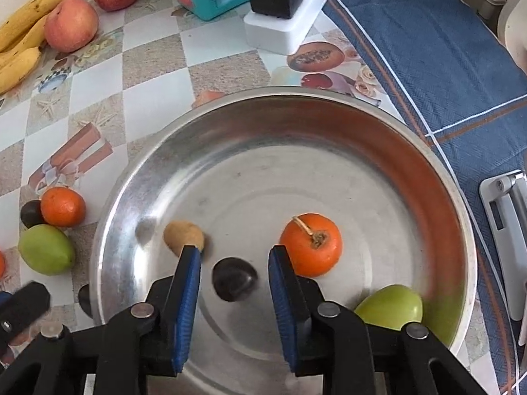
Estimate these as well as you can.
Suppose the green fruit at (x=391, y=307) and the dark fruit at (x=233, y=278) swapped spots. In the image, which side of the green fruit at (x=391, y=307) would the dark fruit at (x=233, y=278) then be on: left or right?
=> right
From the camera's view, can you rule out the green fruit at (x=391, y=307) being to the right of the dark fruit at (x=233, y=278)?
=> no
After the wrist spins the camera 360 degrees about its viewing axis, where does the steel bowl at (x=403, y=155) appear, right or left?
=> right
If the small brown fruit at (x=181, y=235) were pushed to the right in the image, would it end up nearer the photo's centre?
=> yes
